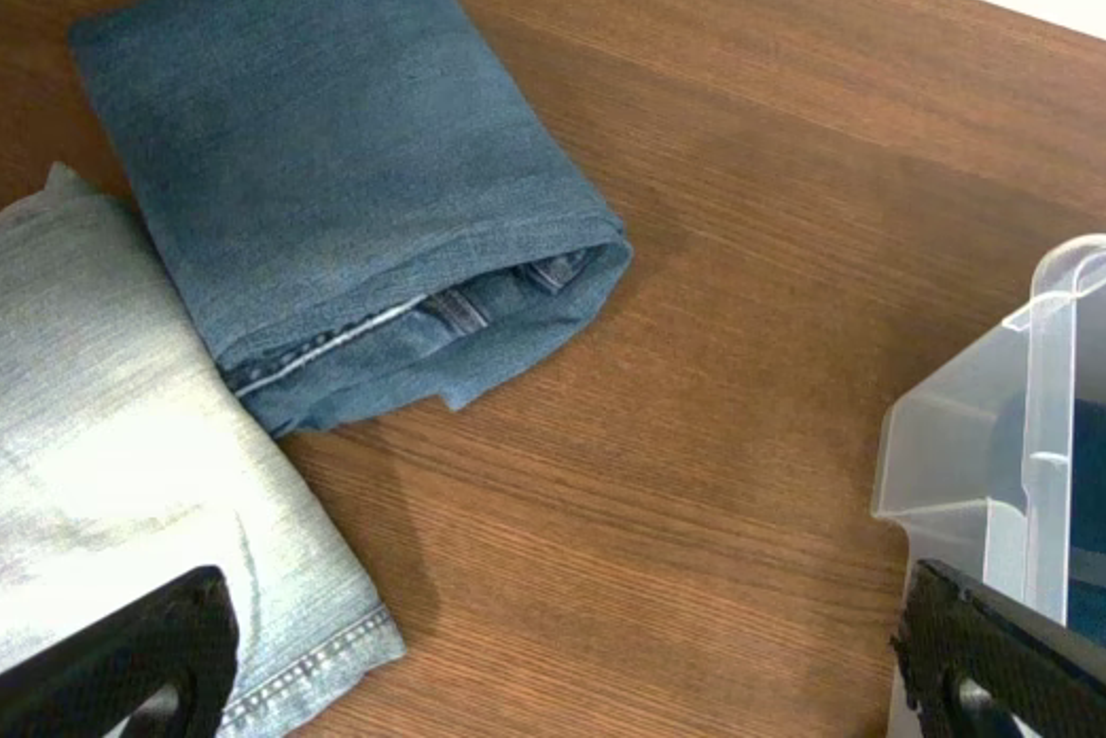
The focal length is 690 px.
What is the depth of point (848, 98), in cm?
42.7
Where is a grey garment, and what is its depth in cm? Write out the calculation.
Location: (390, 242)
Edges: (168, 264), (518, 93)
Span in the image = sqrt((518 - 168)^2 + (264 - 93)^2) = 390 px
Actual span: about 18.0 cm
Depth = focal length * actual span / span in the image = 690 * 18.0 / 390 = 31.8 cm
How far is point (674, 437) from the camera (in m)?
0.341
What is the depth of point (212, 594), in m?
0.091
